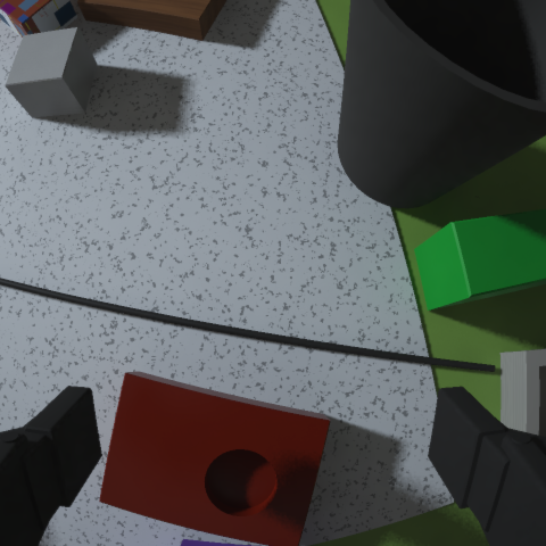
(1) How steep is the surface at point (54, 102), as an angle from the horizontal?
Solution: 90°
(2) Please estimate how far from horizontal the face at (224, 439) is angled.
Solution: 0°
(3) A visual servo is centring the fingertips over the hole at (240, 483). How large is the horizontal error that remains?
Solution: 0.027m
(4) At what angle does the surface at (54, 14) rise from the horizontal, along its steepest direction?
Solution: 90°
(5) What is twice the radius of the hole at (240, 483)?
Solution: 0.027m
